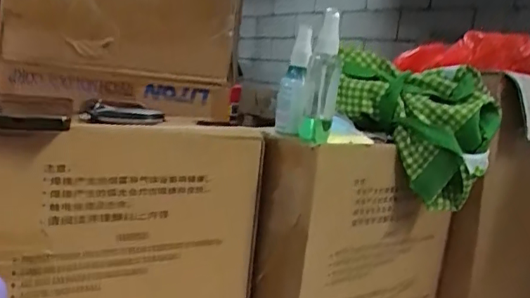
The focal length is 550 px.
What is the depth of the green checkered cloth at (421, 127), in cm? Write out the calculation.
Endpoints: (438, 68), (438, 210)
Physical span ≈ 16.9 cm
Span in the image = 210 - 68 = 142 px
Distance = focal length × physical span / span in the image = 550 × 16.9 / 142 = 65.5 cm
